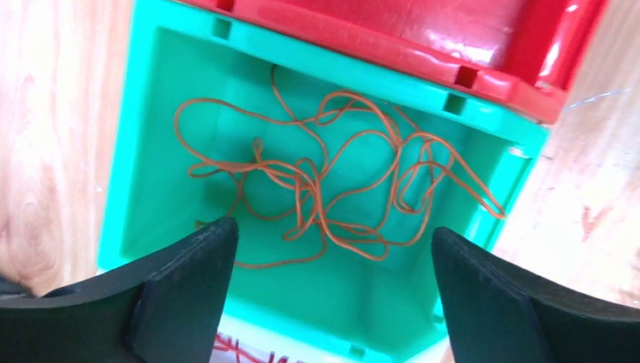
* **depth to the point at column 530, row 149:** 16.2 cm
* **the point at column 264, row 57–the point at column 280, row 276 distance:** 10.5 cm
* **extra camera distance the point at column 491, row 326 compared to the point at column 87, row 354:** 2.6 cm
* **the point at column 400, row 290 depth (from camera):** 20.6 cm
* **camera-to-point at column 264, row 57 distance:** 13.5 cm
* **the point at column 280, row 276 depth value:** 18.5 cm
